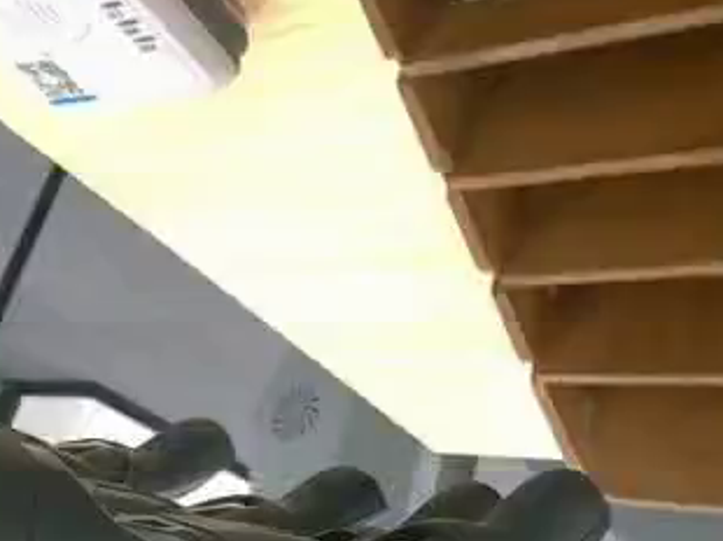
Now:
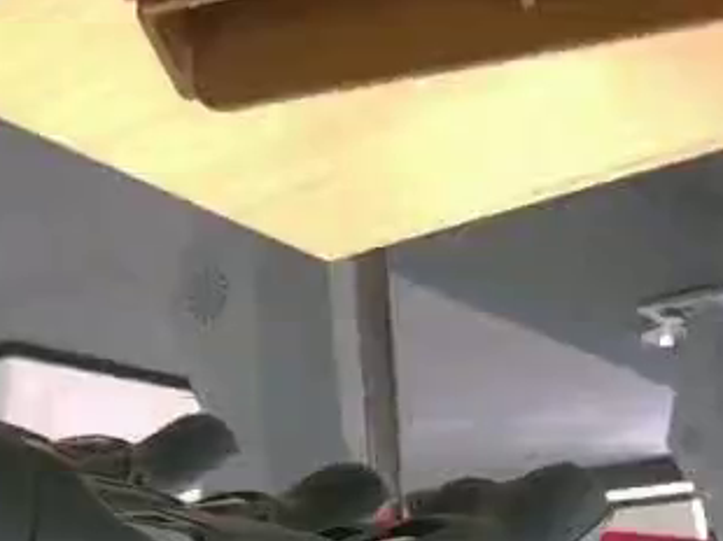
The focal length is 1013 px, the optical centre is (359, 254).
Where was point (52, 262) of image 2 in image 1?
[155, 321]
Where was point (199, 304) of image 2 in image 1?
[283, 427]
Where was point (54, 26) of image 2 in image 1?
[215, 145]
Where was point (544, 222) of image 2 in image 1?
hidden
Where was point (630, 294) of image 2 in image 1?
out of view
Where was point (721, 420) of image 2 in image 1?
out of view
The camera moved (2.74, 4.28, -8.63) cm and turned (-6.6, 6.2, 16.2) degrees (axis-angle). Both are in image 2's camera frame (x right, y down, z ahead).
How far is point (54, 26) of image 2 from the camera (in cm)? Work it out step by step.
Match in image 1: (215, 145)
Lens distortion: small
With the camera's turn undone = (215, 145) rotated by (6.6, -6.2, -16.2) degrees = (56, 85)
Shift in y = 85 − 26 = 59 px
Pixels from centre = 85 − 254 = -169 px
Depth = (focal length × move down − pixels from centre × move ahead) ÷ shift = (1013 × 4.28 − (-169) × (-8.63)) ÷ 59 = (4335.64 − 1458.47) ÷ 59 = 2877.17 ÷ 59 = 48.8 cm
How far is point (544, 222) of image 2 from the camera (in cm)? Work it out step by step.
Match in image 1: hidden, so can't triangulate
Estimated depth ≈ 283.6 cm
